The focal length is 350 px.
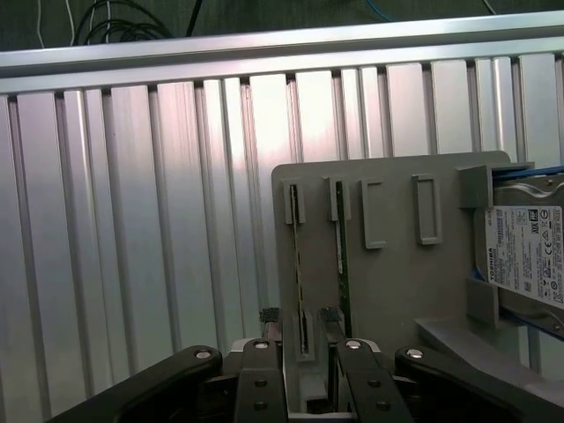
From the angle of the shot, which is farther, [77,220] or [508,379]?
[77,220]

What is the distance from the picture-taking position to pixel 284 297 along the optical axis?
0.953 ft

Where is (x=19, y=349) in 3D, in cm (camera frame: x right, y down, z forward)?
(-22.6, 11.6, 29.7)

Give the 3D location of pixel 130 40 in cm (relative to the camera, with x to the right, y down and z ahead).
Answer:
(-49.3, -57.7, 112.6)

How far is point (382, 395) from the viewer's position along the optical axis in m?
0.080

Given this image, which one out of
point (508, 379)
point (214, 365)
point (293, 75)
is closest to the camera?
point (214, 365)

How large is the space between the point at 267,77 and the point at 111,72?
0.134 m

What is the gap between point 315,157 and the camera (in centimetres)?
29.9

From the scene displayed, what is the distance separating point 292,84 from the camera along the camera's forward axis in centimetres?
30.1

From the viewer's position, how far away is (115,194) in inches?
11.68

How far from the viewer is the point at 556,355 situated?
12.07 inches

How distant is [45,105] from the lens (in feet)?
0.964

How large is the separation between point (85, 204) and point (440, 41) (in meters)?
0.340

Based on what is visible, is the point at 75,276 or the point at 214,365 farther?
the point at 75,276

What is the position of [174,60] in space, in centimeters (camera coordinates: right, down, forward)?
(-9.2, -13.4, 29.8)

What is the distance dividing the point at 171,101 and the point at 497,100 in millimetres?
285

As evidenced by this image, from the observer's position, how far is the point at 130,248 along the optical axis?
0.297m

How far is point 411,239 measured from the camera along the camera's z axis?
0.962ft

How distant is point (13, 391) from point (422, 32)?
0.472m

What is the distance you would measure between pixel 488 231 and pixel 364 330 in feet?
0.418

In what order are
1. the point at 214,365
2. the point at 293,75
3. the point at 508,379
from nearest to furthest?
the point at 214,365 → the point at 508,379 → the point at 293,75

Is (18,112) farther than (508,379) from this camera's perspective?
Yes

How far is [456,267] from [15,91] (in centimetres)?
40.5
